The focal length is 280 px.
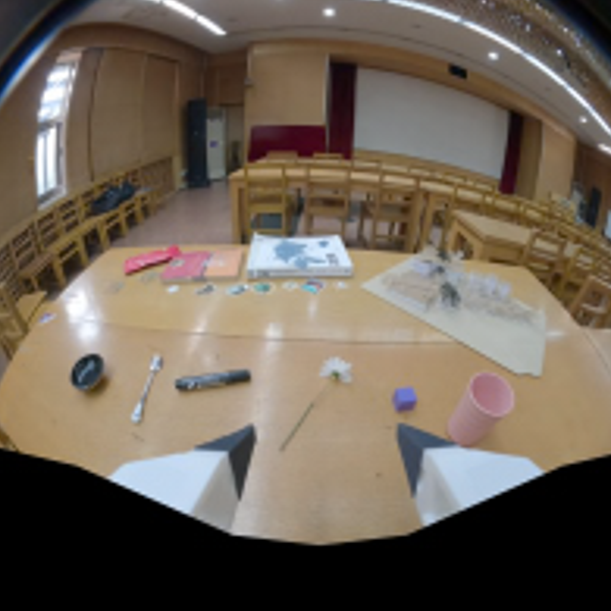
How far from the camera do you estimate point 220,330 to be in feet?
1.81

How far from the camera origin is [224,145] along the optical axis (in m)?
5.42

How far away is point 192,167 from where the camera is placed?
524.4cm

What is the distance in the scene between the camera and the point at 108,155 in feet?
9.11

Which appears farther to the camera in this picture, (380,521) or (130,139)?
(130,139)

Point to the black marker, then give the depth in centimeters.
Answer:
[214, 380], 43.0 centimeters

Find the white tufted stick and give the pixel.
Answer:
[333, 374]

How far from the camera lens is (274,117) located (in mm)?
4760

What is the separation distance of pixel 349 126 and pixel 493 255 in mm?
5774

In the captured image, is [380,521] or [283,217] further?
[283,217]

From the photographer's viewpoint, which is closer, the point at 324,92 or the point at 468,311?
the point at 468,311

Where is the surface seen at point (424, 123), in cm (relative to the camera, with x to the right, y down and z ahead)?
(289.5, -451.9, 519.3)

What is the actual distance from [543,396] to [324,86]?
6119 millimetres

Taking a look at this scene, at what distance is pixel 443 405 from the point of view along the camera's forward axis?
0.40 metres

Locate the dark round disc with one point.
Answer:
(89, 371)

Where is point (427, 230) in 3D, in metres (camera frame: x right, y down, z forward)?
(1.177, -0.728, 2.396)

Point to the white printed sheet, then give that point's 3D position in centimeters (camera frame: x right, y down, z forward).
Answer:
(302, 255), at (-1.0, -14.3, 77.3)

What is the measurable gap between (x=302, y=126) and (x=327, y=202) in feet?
11.51

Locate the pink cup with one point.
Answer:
(480, 408)

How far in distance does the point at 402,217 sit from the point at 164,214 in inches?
138.97

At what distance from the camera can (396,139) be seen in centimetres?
554.2

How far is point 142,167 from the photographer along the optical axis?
148.24 inches

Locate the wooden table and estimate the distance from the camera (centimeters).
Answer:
[283,324], 57.5 centimeters
